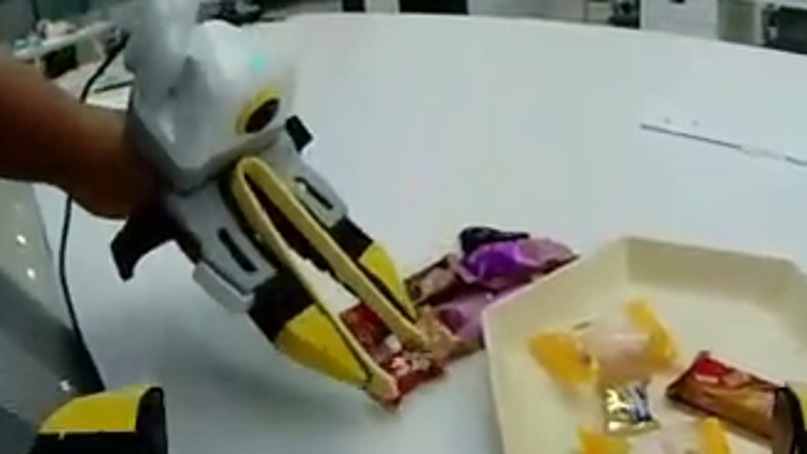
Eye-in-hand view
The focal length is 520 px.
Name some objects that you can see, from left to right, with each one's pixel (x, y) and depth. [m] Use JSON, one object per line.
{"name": "purple snack packet", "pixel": [462, 314], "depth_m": 0.288}
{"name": "purple snack packet", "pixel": [509, 265], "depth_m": 0.333}

